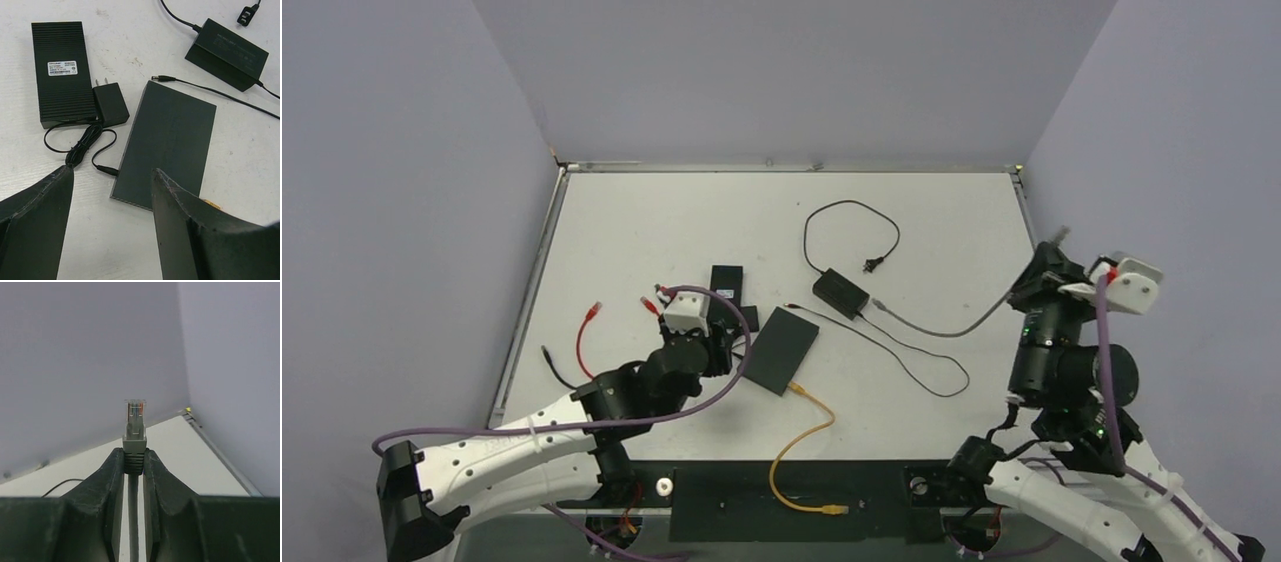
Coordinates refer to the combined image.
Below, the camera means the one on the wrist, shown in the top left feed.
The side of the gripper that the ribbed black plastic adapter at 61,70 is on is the left.
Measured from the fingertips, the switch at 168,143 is 18 centimeters away.
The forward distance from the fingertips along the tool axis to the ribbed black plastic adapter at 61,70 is 19 centimeters.
